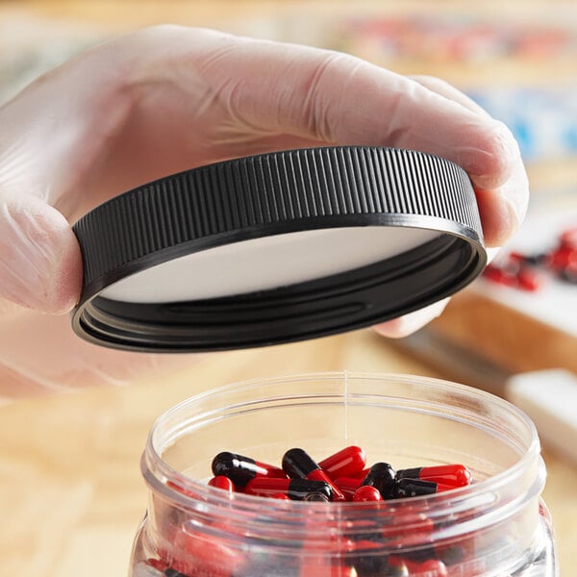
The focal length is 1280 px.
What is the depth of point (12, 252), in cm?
30.2
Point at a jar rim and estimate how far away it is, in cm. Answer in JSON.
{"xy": [352, 510], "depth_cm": 25.4}
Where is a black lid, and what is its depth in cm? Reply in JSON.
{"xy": [277, 250], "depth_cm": 31.8}
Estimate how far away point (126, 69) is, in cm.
38.4
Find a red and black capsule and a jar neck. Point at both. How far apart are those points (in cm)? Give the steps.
Red and black capsule: pixel (288, 488), depth ≈ 29.4 cm
Jar neck: pixel (381, 524), depth ≈ 25.4 cm
Gap across the image ≈ 1.9 cm
Depth gap = 29.4 - 25.4 = 4.0 cm
Total distance = √(gap across the image² + depth gap²) = √(1.9² + 4.0²) = 4.4 cm
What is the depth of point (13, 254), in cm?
30.2
